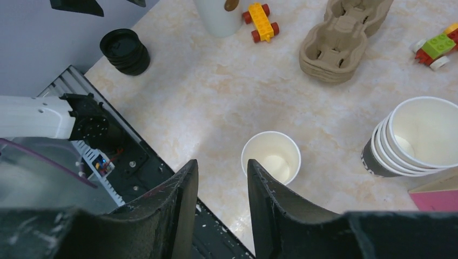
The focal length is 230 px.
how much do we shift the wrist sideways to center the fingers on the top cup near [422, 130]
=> 28cm right
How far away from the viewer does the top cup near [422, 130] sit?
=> 33cm
